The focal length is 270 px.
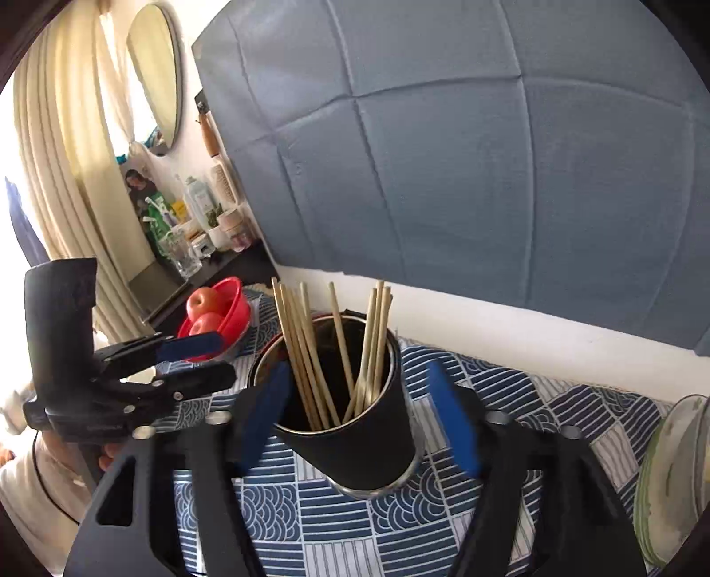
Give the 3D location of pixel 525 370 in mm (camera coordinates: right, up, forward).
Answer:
(222, -97, 295)

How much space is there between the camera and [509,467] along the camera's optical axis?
56mm

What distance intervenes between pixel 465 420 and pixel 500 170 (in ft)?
0.904

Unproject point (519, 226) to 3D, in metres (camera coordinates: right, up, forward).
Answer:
(0.197, 0.082, 0.275)

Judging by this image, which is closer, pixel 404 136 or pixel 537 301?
pixel 404 136

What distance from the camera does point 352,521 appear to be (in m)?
0.205

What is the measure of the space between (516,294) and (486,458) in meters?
0.335

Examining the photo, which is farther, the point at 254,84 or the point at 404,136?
the point at 254,84

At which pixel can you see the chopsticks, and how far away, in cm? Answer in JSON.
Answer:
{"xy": [342, 345], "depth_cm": 20.7}

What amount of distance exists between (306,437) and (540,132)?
0.328 m

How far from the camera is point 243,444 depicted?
70 millimetres

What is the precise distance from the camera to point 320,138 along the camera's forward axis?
14.16 inches

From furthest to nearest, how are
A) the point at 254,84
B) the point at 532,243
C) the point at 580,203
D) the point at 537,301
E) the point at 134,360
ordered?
the point at 254,84 > the point at 537,301 > the point at 532,243 > the point at 580,203 > the point at 134,360

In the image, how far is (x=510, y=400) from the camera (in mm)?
261

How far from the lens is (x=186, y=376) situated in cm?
13.7

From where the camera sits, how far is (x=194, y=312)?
43.1 cm

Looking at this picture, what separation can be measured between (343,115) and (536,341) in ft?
1.330

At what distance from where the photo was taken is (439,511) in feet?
0.632
